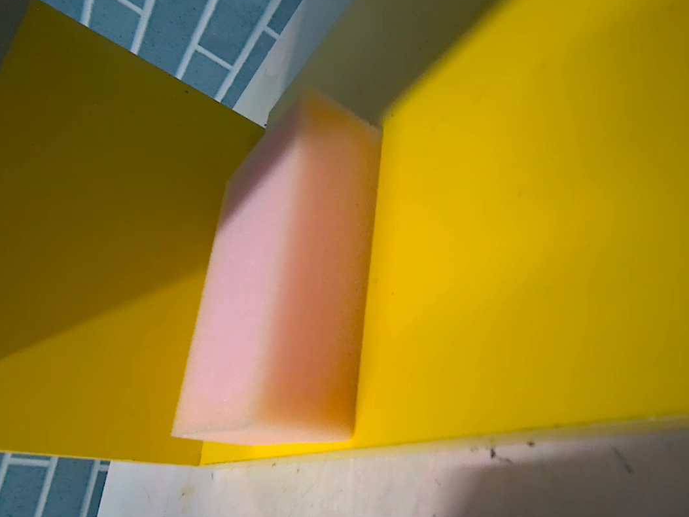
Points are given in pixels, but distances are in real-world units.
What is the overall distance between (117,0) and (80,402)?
37.0 cm

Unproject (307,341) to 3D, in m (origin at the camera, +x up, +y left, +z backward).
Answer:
(-0.022, 0.009, -0.121)

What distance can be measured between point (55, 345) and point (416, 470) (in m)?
0.172

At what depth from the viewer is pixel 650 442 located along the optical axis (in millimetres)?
67

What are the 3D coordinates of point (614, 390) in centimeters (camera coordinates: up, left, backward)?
(-2.1, -4.7, -7.0)

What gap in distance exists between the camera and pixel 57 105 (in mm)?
243

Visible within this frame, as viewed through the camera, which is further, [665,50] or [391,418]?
[391,418]

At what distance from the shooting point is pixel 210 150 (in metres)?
0.279

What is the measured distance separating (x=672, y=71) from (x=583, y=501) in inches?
3.00

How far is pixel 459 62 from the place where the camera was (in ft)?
0.448

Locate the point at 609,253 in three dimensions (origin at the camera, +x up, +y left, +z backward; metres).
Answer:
(0.001, -0.049, -0.078)

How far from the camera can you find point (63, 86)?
248mm

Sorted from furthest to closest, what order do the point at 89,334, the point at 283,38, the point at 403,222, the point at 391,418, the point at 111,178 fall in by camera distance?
1. the point at 283,38
2. the point at 111,178
3. the point at 89,334
4. the point at 403,222
5. the point at 391,418

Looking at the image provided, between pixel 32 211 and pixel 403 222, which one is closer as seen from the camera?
pixel 403 222

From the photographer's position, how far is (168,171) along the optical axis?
0.854 feet

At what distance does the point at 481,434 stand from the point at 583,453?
0.021 m

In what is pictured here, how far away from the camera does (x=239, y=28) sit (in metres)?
0.451

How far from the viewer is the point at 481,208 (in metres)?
0.108

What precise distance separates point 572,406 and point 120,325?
205 millimetres

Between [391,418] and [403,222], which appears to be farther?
[403,222]

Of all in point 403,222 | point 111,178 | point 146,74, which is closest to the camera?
point 403,222

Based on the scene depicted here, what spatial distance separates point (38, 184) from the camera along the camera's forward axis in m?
0.225
